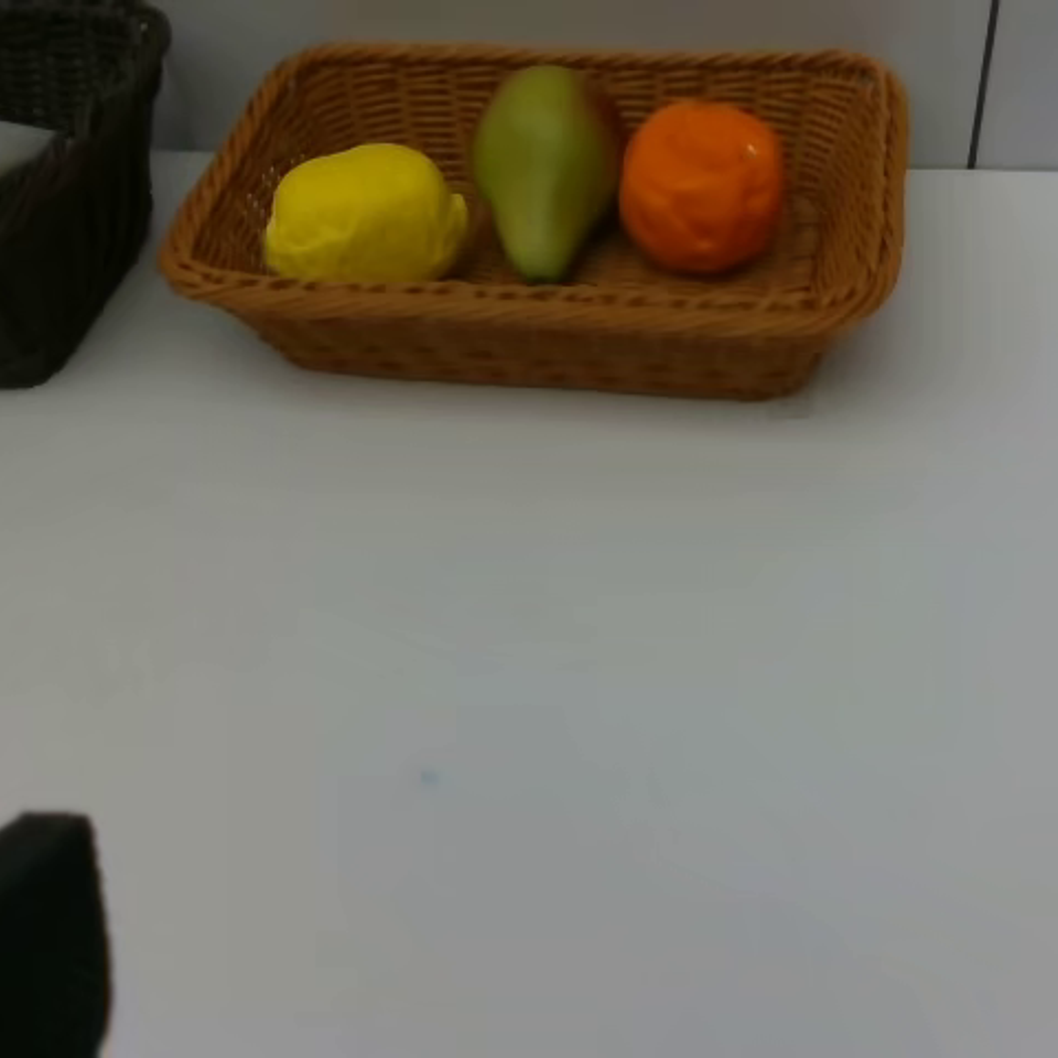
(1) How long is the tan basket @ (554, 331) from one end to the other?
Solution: Approx. 30.0 centimeters
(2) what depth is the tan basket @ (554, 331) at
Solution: Approx. 52.9 centimeters
